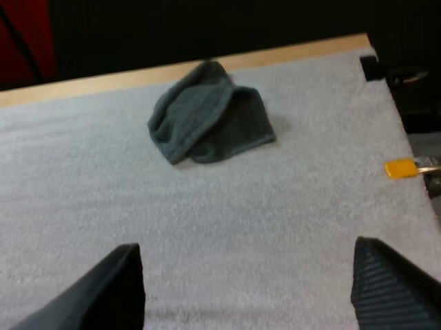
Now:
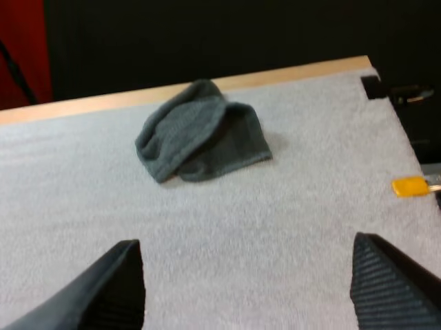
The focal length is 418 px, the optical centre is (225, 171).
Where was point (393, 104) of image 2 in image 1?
[389, 86]
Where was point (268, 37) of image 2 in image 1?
[269, 6]
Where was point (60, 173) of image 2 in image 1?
[79, 154]
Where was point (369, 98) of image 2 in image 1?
[367, 80]
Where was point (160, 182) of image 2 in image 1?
[173, 163]
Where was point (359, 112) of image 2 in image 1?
[357, 94]
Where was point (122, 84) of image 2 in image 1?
[125, 52]
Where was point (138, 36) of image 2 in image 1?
[139, 5]
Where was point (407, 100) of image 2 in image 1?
[403, 81]
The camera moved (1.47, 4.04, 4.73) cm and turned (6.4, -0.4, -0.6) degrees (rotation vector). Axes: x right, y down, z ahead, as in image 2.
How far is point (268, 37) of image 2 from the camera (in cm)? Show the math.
In image 1: (269, 6)
Lens distortion: small
Corrected for the turn = (269, 6) rotated by (-6.4, 0.4, 0.6) degrees = (272, 58)
Shift in y = 58 - 37 = 21 px
Pixels from centre = 58 - 171 = -113 px
Depth = (focal length · move down - pixels from centre · move ahead) / shift = (418 · 4.04 - (-113) · 4.73) / 21 = (1688.72 - (-534.49)) / 21 = 2223.21 / 21 = 105.9 cm
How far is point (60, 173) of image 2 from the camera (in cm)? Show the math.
In image 1: (79, 154)
Lens distortion: small
Corrected for the turn = (79, 154) rotated by (-6.4, 0.4, 0.6) degrees = (82, 199)
Shift in y = 199 - 173 = 26 px
Pixels from centre = 199 - 171 = 28 px
Depth = (focal length · move down - pixels from centre · move ahead) / shift = (418 · 4.04 - 28 · 4.73) / 26 = (1688.72 - 132.44) / 26 = 1556.28 / 26 = 59.9 cm
